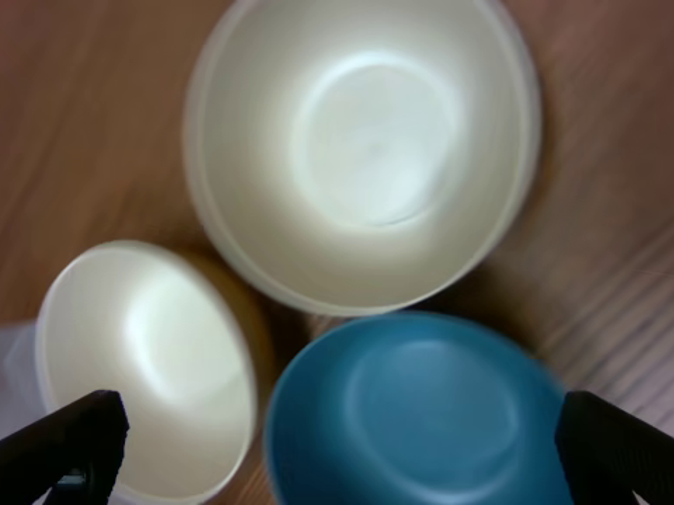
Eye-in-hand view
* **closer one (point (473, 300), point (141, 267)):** point (473, 300)
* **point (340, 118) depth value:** 27.2 cm
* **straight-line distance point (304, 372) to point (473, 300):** 10.4 cm
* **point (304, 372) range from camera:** 24.8 cm
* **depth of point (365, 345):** 28.1 cm
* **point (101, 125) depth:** 33.9 cm
